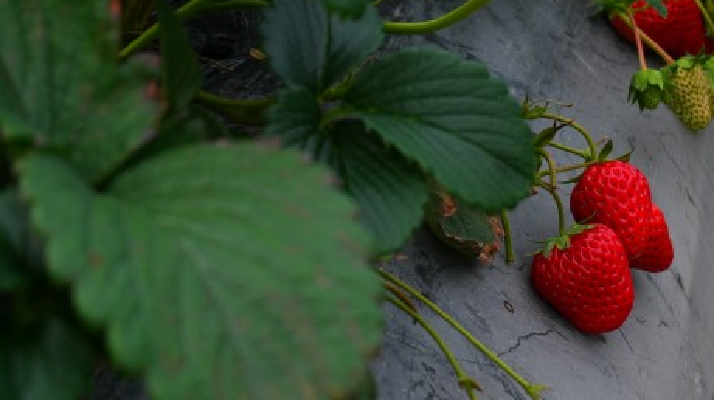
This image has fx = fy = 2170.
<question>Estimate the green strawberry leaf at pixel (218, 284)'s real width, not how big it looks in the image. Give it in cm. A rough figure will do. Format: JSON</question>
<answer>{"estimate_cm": 7}</answer>
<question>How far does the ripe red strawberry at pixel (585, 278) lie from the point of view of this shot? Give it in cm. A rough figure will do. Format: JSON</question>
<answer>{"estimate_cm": 74}</answer>
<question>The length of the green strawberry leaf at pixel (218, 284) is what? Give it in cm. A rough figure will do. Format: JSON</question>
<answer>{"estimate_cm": 10}</answer>
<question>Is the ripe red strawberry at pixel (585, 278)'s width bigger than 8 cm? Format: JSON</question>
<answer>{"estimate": false}</answer>
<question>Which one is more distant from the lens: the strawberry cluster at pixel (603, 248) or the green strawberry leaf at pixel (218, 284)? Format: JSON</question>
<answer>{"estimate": "strawberry cluster"}</answer>
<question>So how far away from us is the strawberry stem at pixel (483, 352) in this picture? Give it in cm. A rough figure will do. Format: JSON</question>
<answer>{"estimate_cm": 70}</answer>
